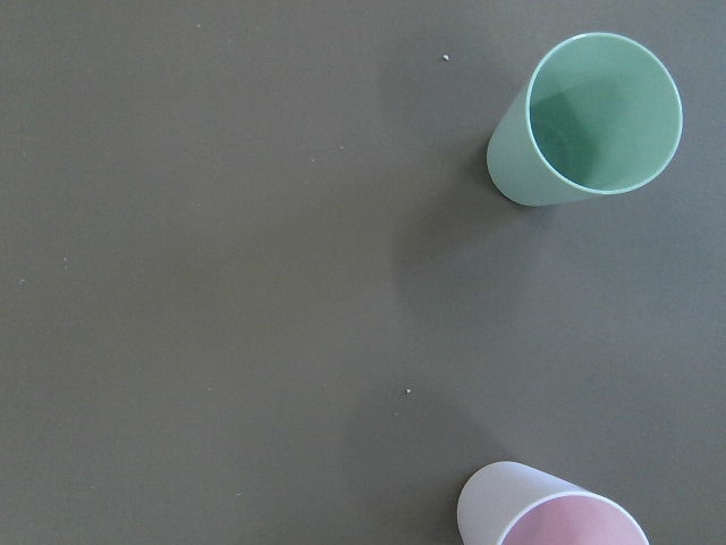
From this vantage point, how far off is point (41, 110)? 11.5 inches
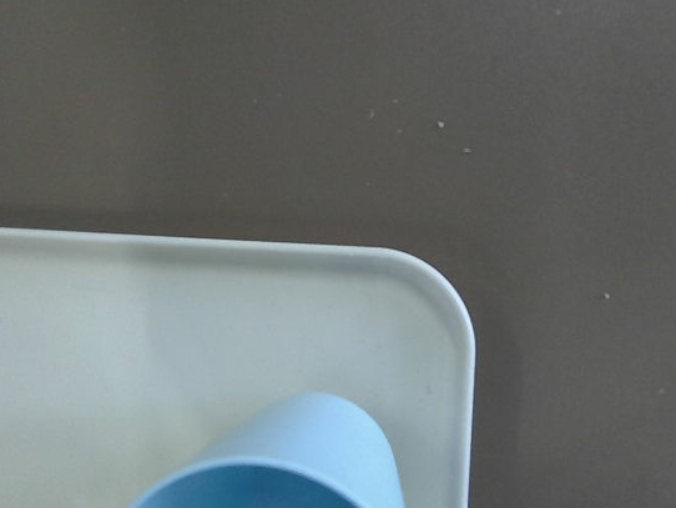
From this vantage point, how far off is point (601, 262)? 7.7 inches
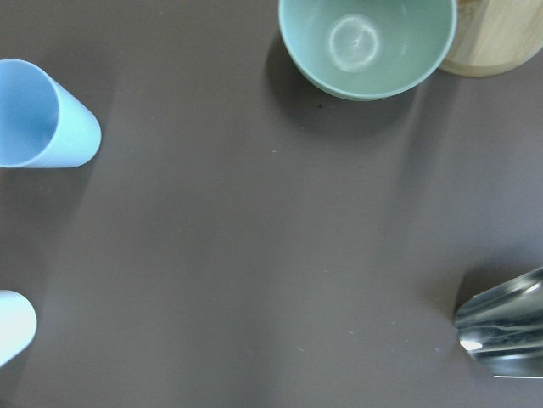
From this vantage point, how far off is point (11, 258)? 14.1 inches
